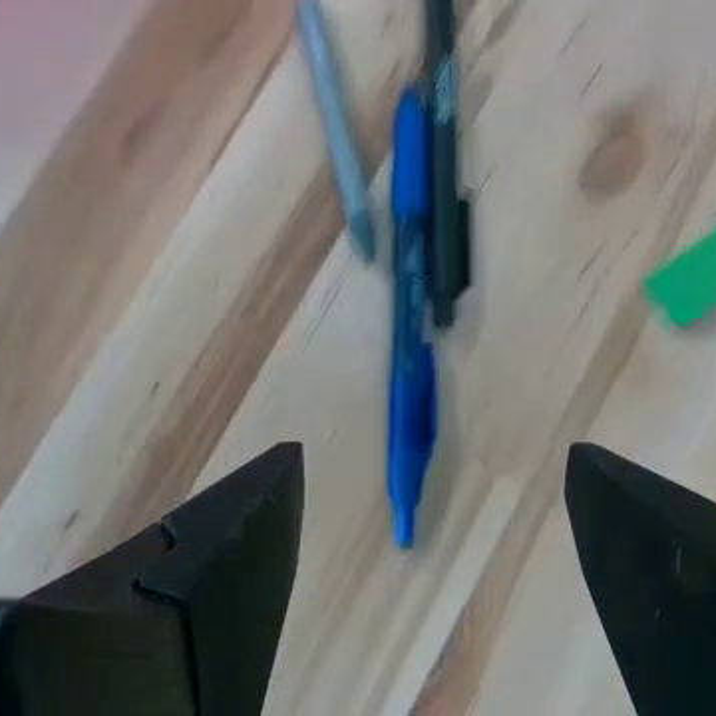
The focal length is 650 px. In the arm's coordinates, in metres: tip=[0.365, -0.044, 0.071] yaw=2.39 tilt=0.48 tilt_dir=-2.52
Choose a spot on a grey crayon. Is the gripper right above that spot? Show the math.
Grey crayon: pixel (351, 178)
Spot straight below the gripper: (397, 462)
Error right in the picture ≈ -0.014 m
Error up in the picture ≈ 0.087 m
Picture right, in the arm's axes = (cos(yaw), sin(yaw)) = (cos(2.39), sin(2.39)) = (-0.731, 0.683)
Picture up, in the arm's axes = (-sin(yaw), cos(yaw)) = (-0.683, -0.731)
Move = error right * picture right + error up * picture up = -0.014 * (-0.731, 0.683) + 0.087 * (-0.683, -0.731) = (-0.049, -0.073) m
Target = tip + move = (0.365, -0.044) + (-0.049, -0.073) = (0.316, -0.117) m
Distance to move = sqrt((-0.049)^2 + (-0.073)^2) = 0.088 m
Lined up (within 0.02 m)? 0.088 >= 0.02, so no
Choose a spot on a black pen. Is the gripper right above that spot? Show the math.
Black pen: pixel (448, 267)
Spot straight below the gripper: (397, 462)
Error right in the picture ≈ 0.015 m
Error up in the picture ≈ 0.059 m
Picture right, in the arm's axes = (cos(yaw), sin(yaw)) = (cos(2.39), sin(2.39)) = (-0.731, 0.683)
Picture up, in the arm's axes = (-sin(yaw), cos(yaw)) = (-0.683, -0.731)
Move = error right * picture right + error up * picture up = 0.015 * (-0.731, 0.683) + 0.059 * (-0.683, -0.731) = (-0.051, -0.033) m
Target = tip + move = (0.365, -0.044) + (-0.051, -0.033) = (0.314, -0.077) m
Distance to move = sqrt((-0.051)^2 + (-0.033)^2) = 0.061 m
Lined up (within 0.02 m)? 0.061 >= 0.02, so no
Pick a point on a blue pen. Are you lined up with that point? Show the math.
Blue pen: pixel (412, 384)
Spot straight below the gripper: (397, 462)
Error right in the picture ≈ 0.004 m
Error up in the picture ≈ 0.023 m
Picture right, in the arm's axes = (cos(yaw), sin(yaw)) = (cos(2.39), sin(2.39)) = (-0.731, 0.683)
Picture up, in the arm's axes = (-sin(yaw), cos(yaw)) = (-0.683, -0.731)
Move = error right * picture right + error up * picture up = 0.004 * (-0.731, 0.683) + 0.023 * (-0.683, -0.731) = (-0.019, -0.014) m
Target = tip + move = (0.365, -0.044) + (-0.019, -0.014) = (0.346, -0.058) m
Distance to move = sqrt((-0.019)^2 + (-0.014)^2) = 0.024 m
Lined up (within 0.02 m)? 0.024 >= 0.02, so no
